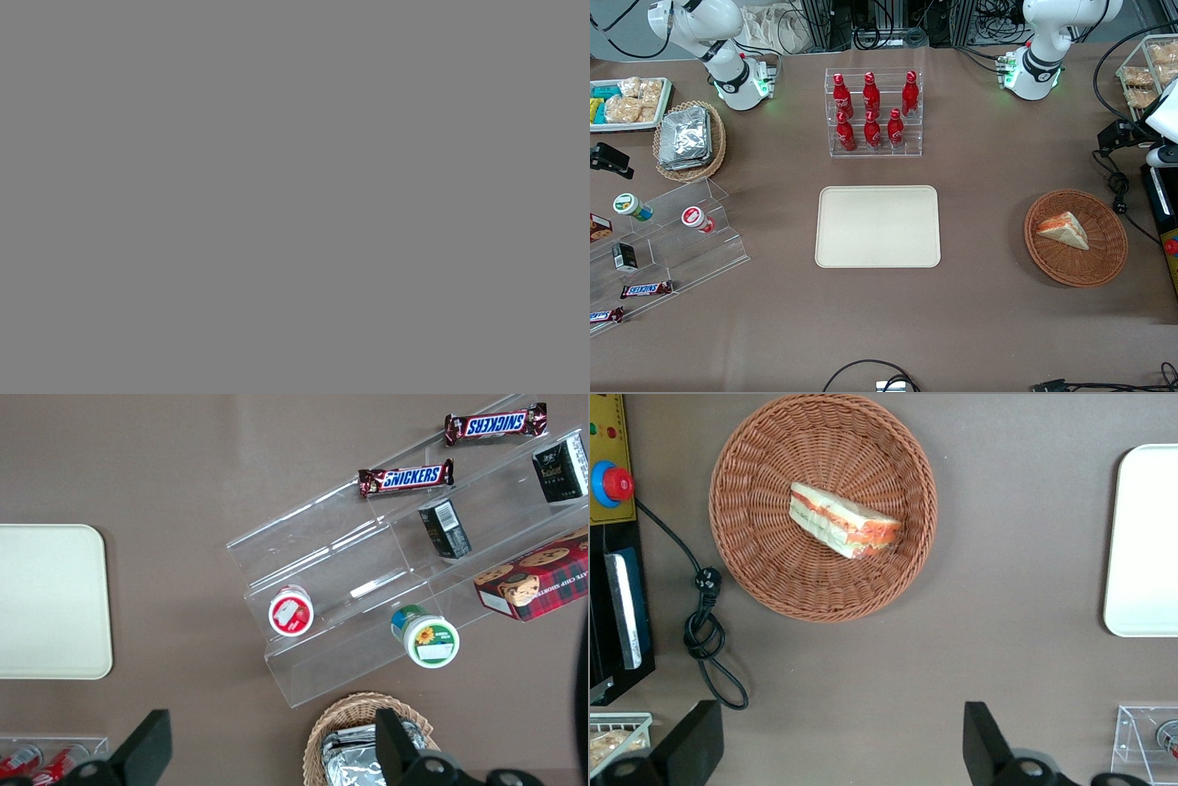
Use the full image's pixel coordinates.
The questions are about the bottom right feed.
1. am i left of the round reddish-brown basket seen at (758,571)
Nope.
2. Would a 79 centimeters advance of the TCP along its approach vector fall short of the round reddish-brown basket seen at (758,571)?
Nope.
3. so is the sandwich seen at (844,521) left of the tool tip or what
Yep.
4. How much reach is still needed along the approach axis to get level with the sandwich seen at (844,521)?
Something like 31.7 centimeters.
